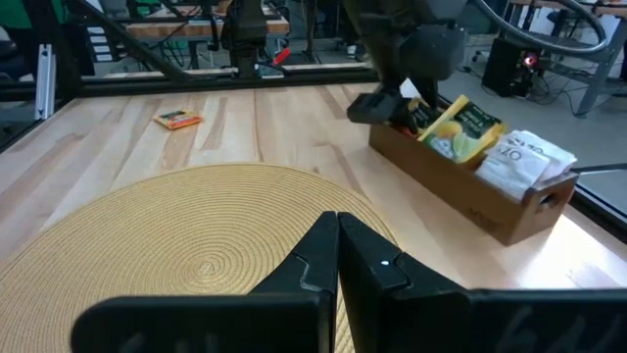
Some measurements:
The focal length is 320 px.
Question: What distance is the white sachet at pixel [512, 167] from the camera at? Use a full sentence.
Answer: The camera sees the white sachet at pixel [512, 167] at a depth of 280 mm.

Question: To grasp the white sachet at pixel [512, 167], what opening width is needed? Use a full sentence.
Answer: To fit around the white sachet at pixel [512, 167], the fingers should spread 48 mm.

